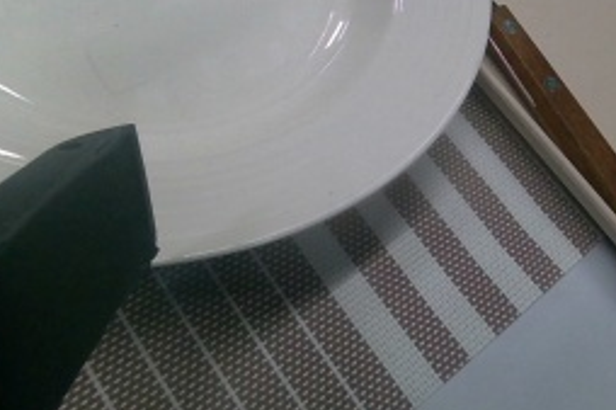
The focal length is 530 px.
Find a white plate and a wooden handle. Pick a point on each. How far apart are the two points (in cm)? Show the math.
White plate: at (265, 27), depth: about 18.0 cm
Wooden handle: at (568, 124), depth: about 18.6 cm
Difference in the image plane: about 11.1 cm
Depth difference = 18.6 - 18.0 = 0.6 cm
Straight-line distance = sqrt(difference in the image plane^2 + depth difference^2) = sqrt(11.1^2 + 0.6^2) = 11.1 cm
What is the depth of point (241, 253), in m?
0.154
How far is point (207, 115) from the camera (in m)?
0.163
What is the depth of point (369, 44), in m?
0.169
